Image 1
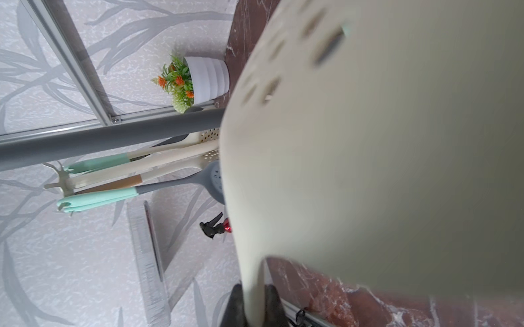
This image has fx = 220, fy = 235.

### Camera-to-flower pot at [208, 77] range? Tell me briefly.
I'd estimate 63.3 cm.

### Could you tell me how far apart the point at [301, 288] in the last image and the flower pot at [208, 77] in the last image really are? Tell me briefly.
About 59.0 cm, straight-line.

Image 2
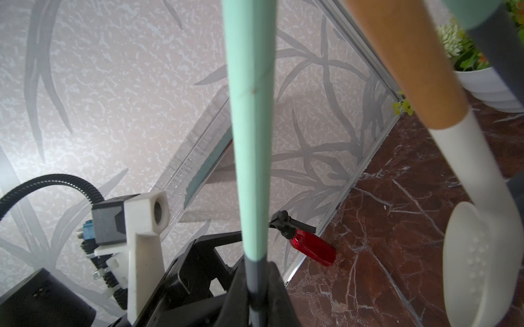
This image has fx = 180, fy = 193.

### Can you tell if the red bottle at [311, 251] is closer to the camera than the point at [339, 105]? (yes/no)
Yes

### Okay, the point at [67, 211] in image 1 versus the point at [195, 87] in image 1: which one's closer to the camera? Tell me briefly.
Closer: the point at [67, 211] in image 1

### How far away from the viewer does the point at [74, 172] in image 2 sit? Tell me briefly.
Somewhere near 39.8 cm.

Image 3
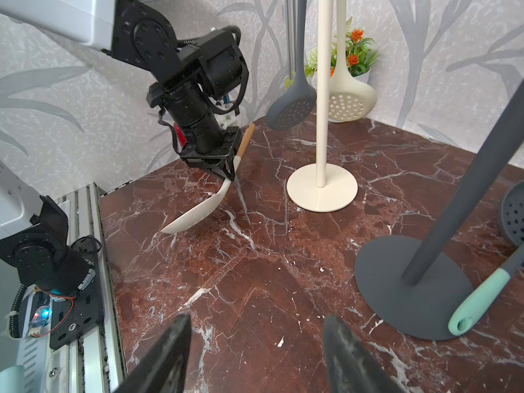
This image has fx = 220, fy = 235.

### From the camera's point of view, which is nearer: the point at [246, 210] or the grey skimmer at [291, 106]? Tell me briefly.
The grey skimmer at [291, 106] is nearer.

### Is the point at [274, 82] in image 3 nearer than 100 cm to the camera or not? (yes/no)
Yes

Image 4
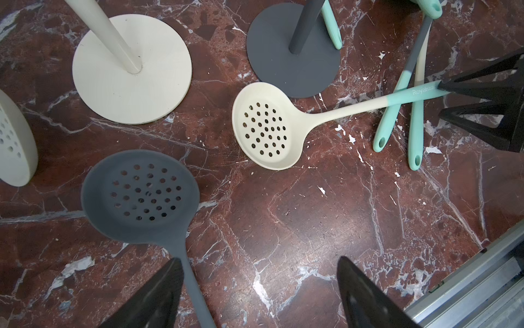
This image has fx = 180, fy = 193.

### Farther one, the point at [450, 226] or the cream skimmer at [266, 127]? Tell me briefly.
The more distant is the point at [450, 226].

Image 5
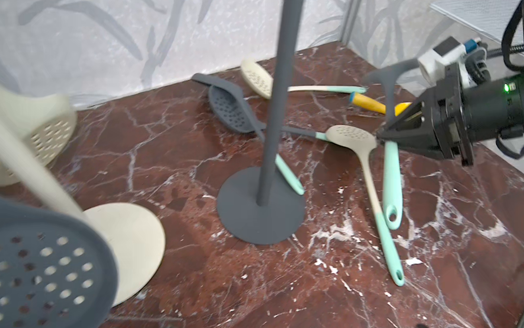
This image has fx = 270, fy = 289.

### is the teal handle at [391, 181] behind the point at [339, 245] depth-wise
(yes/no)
No

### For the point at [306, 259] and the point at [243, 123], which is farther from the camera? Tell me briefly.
The point at [243, 123].

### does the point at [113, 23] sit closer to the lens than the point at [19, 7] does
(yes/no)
No

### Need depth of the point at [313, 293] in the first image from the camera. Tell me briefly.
Approximately 53.5 cm.

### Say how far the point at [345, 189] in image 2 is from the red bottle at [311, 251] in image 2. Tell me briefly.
About 21.0 cm, straight-line.

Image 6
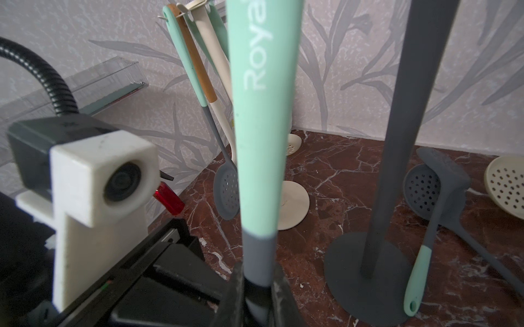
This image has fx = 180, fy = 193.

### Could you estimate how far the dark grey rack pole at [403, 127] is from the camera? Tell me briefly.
Estimated at 13.0 cm.

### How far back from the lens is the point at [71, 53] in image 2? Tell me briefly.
Its depth is about 35.9 cm.

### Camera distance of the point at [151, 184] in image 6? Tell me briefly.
The depth is 9.2 cm.

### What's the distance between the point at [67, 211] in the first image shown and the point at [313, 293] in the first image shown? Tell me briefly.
Best guess: 52.3 cm.

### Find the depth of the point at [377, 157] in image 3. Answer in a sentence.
The camera is 50.5 cm from the point at [377, 157] in image 3.

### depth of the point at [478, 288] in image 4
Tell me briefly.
That's 25.9 cm.

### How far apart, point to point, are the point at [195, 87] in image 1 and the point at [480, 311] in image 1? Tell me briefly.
About 65.0 cm, straight-line.

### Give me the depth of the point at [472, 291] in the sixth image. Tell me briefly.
Its depth is about 26.9 cm.

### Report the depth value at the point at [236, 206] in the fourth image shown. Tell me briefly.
Estimated at 23.3 cm.

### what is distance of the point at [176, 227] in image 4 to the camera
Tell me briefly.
21.3 cm from the camera.

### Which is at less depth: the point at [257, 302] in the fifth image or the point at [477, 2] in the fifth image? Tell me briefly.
That's the point at [257, 302] in the fifth image.

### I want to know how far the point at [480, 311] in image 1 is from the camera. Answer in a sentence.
The camera is 23.5 cm from the point at [480, 311] in image 1.

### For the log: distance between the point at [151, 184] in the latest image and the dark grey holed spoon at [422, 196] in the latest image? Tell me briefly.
Best guess: 44.6 cm.

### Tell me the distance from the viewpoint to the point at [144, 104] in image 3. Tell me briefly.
It's roughly 59.4 cm from the lens.

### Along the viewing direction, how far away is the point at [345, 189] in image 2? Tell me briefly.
Looks like 51.6 cm.

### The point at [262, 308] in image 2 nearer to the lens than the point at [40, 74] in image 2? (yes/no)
Yes

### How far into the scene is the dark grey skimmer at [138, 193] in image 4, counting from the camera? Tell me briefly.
I'd say 19.6 cm.

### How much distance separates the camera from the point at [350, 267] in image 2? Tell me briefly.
Approximately 37.5 cm.

